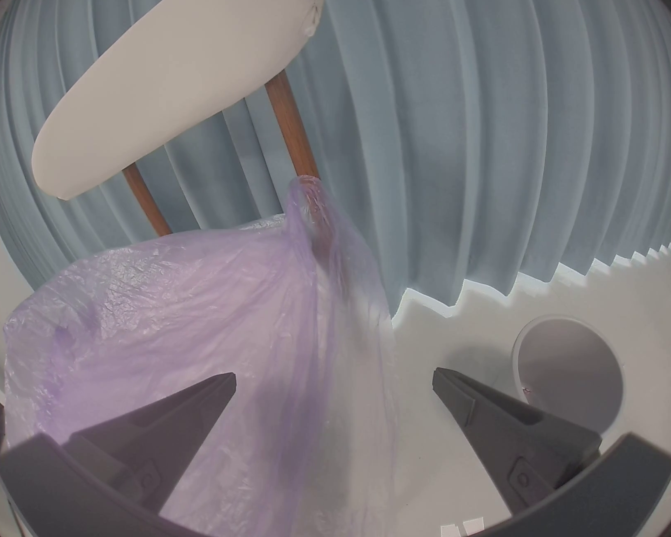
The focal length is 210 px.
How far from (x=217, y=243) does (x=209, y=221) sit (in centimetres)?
33.4

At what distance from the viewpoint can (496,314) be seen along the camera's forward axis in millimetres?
551

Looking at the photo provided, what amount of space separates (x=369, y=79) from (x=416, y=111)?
123 mm

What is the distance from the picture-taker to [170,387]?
101 mm

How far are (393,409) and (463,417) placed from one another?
44.6 cm

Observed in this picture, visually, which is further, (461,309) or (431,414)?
(461,309)

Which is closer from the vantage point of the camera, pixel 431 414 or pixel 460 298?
pixel 431 414

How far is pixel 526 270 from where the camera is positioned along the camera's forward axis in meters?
0.573

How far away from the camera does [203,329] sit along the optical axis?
139 millimetres

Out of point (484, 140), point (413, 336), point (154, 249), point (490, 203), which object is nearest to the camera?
point (154, 249)

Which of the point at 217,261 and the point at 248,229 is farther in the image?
the point at 248,229

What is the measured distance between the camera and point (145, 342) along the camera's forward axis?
0.429ft

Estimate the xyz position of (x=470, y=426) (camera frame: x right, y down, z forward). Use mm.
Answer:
(52, 60, 61)

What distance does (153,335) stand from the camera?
0.446 feet

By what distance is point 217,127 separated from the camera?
1.112 feet

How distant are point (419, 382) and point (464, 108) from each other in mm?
597

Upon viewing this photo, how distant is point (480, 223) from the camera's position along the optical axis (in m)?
0.514

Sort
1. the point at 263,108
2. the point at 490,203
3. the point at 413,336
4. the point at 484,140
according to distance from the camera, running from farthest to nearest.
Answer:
the point at 413,336, the point at 490,203, the point at 484,140, the point at 263,108

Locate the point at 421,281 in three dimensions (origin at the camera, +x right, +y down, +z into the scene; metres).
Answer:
(0.263, 0.040, 0.623)

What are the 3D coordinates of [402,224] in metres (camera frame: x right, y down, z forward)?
(0.168, -0.111, 0.514)

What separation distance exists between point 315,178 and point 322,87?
0.276 metres

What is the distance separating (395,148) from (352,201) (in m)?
0.150

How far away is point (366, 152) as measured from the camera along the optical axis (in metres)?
0.335
